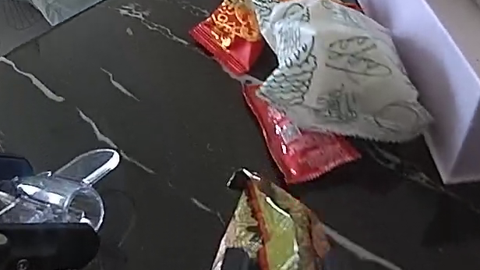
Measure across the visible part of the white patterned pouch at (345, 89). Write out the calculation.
Physical span ≈ 6.3 cm
Edges: (344, 135), (347, 6)
Apparent span = √((347 − 344)² + (135 − 6)²) = 129 px
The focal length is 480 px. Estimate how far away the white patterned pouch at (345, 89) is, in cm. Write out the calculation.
Distance from the camera = focal length × physical span / apparent span = 480 × 6.3 / 129 = 23.4 cm
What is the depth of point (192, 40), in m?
0.308
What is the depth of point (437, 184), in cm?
22.5
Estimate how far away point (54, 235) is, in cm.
15.8
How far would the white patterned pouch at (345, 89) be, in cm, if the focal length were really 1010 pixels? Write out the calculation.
Distance from the camera = focal length × physical span / apparent span = 1010 × 6.3 / 129 = 49.3 cm
